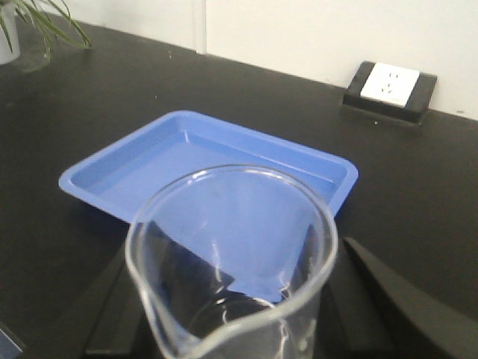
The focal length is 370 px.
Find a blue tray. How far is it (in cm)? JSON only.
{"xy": [184, 142], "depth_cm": 60.7}
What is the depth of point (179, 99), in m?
0.749
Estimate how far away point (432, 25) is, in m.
0.687
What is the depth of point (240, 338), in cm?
7.7
